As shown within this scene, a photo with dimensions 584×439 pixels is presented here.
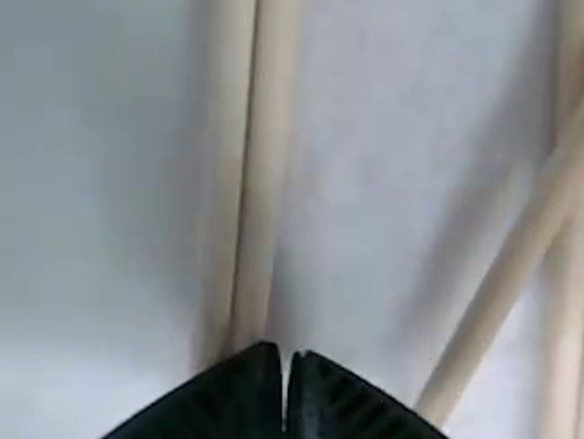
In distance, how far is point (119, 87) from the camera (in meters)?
0.122

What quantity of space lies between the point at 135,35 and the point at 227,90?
0.050 ft

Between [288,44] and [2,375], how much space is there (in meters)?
0.071

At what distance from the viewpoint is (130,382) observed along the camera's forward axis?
0.136 metres

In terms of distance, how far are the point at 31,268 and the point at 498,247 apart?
7.6 cm

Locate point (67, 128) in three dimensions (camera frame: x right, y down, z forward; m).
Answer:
(-0.034, -0.014, 0.123)

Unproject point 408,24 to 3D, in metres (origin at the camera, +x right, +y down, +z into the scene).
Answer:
(0.017, -0.029, 0.121)

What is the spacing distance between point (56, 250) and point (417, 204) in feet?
0.190

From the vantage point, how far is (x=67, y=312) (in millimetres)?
132

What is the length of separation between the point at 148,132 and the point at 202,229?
17mm

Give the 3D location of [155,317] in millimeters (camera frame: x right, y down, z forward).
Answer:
(-22, 16, 133)

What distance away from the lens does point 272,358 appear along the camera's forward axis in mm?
130

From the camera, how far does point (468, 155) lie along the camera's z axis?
0.128 metres

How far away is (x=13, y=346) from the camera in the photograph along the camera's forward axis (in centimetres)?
13.3

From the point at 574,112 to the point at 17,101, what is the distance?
8.4cm

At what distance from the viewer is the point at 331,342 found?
137 mm

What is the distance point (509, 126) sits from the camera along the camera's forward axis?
0.127 meters

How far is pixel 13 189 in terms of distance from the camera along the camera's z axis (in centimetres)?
12.5
